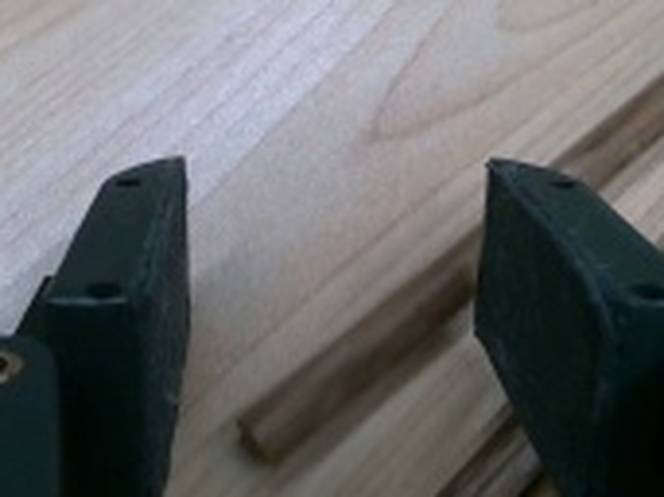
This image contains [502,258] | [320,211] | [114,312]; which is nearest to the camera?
[114,312]

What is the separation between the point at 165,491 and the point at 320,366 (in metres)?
0.025

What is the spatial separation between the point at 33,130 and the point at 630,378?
0.087 m

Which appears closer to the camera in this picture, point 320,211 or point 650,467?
point 650,467

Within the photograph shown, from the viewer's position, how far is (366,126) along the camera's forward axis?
127 mm

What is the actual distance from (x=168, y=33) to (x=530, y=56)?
2.27 inches

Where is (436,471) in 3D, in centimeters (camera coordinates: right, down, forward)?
(1.3, 2.8, 10.9)

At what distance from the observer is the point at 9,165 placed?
0.116 metres

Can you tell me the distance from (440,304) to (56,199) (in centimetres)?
5.5

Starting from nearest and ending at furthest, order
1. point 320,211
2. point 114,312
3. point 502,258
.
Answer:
point 114,312 < point 502,258 < point 320,211

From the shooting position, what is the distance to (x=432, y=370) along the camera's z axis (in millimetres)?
114

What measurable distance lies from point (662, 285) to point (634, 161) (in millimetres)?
63

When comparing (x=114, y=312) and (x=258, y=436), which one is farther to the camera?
(x=258, y=436)

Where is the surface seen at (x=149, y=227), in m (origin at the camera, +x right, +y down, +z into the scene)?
(-0.018, -0.002, 0.081)

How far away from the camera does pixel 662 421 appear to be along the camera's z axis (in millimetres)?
74

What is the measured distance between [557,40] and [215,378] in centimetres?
7.8

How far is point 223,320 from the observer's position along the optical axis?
0.112 metres

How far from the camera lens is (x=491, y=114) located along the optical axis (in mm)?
131

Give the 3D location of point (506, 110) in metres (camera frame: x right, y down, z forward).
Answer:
(0.027, -0.021, 0.132)

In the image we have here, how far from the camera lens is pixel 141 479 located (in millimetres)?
75

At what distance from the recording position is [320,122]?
4.96 inches

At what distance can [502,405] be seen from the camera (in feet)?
0.372

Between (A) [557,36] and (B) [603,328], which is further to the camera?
(A) [557,36]
